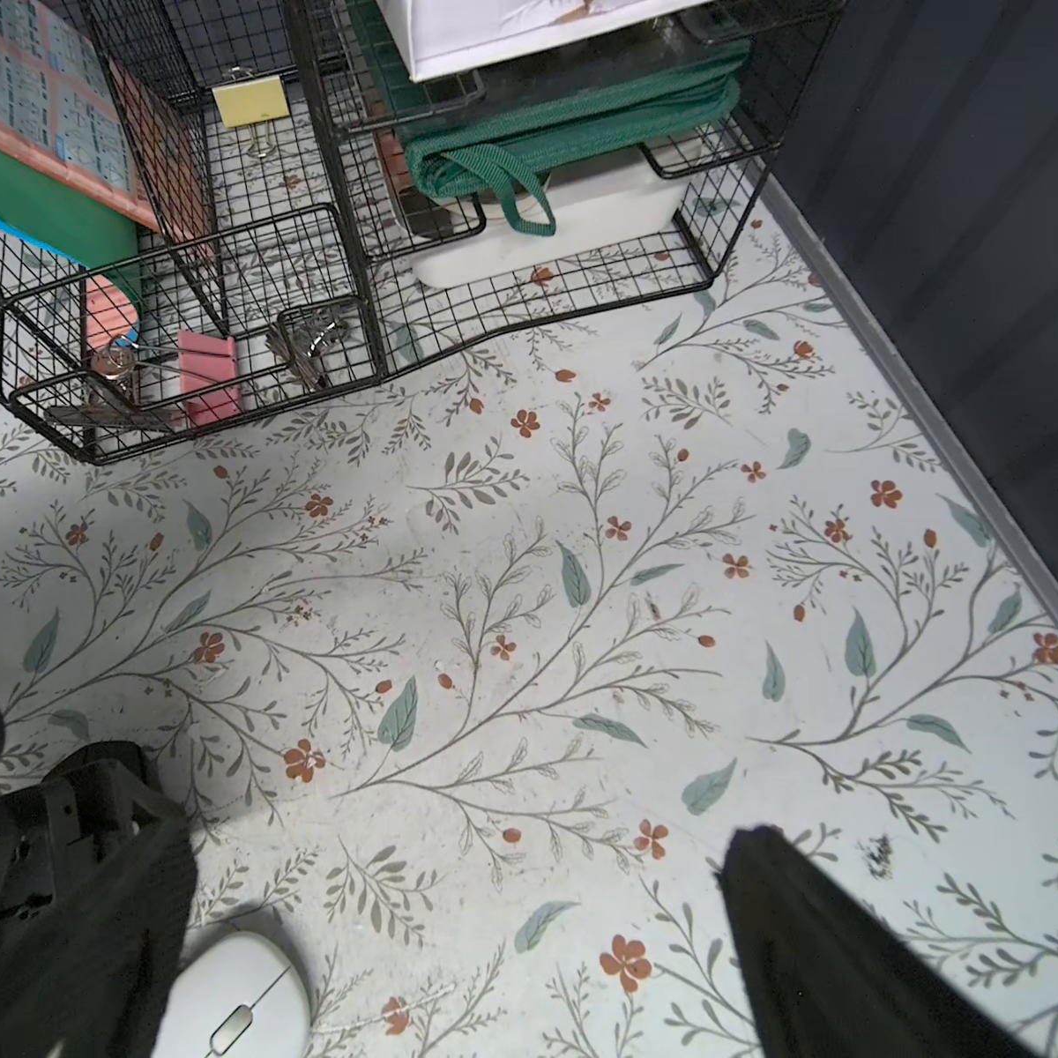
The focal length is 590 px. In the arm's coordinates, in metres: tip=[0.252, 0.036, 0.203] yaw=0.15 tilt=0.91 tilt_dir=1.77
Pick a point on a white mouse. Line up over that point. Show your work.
White mouse: pixel (239, 1011)
Going straight down, the gripper lands at: (496, 832)
Error right in the picture: about -0.102 m
Error up in the picture: about -0.060 m
Picture right, in the arm's axes = (cos(yaw), sin(yaw)) = (cos(0.15), sin(0.15)) = (0.989, 0.149)
Picture up, in the arm's axes = (-sin(yaw), cos(yaw)) = (-0.149, 0.989)
Move = error right * picture right + error up * picture up = -0.102 * (0.989, 0.149) + (-0.060) * (-0.149, 0.989) = (-0.092, -0.075) m
Target = tip + move = (0.252, 0.036) + (-0.092, -0.075) = (0.160, -0.039) m
Distance to move = sqrt((-0.092)^2 + (-0.075)^2) = 0.119 m
Lined up before the move (within 0.02 m)? 0.119 >= 0.02, so no
